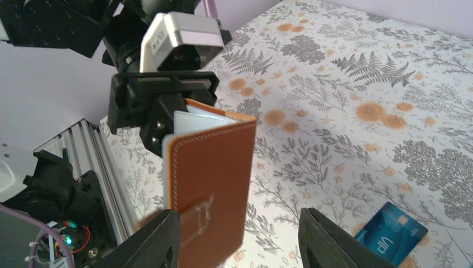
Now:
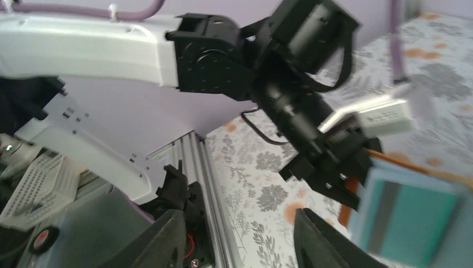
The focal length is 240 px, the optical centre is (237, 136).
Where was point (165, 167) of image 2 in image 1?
[35, 154]
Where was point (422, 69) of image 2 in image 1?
[291, 40]
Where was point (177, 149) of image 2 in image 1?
[65, 141]
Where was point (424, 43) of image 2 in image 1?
[292, 19]
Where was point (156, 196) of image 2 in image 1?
[25, 186]
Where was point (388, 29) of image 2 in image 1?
[267, 7]
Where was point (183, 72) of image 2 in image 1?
[11, 20]
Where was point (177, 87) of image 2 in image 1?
[8, 41]
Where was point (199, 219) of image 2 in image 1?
[95, 207]
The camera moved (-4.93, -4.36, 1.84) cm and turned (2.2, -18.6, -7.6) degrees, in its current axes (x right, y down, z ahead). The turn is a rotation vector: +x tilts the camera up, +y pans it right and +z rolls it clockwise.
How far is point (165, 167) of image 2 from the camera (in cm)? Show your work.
In image 1: (35, 154)
Lens distortion: small
Without the rotation = (35, 154) rotated by (-2.2, 18.6, 7.6) degrees = (141, 142)
Shift in y = 142 - 167 = -25 px
Pixels from centre = 142 - 136 = 6 px
Depth = (focal length × move down - pixels from centre × move ahead) / shift = (240 × (-4.36) - 6 × 1.84) / (-25) = (-1046.4 - 11.04) / (-25) = -1057.44 / (-25) = 42.3 cm
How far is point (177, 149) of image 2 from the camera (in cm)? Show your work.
In image 1: (65, 141)
Lens distortion: small
Without the rotation = (65, 141) rotated by (-2.2, 18.6, 7.6) degrees = (163, 134)
Shift in y = 134 - 149 = -15 px
Pixels from centre = 134 - 136 = -2 px
Depth = (focal length × move down - pixels from centre × move ahead) / shift = (240 × (-4.36) - (-2) × 1.84) / (-15) = (-1046.4 - (-3.68)) / (-15) = -1042.72 / (-15) = 69.5 cm
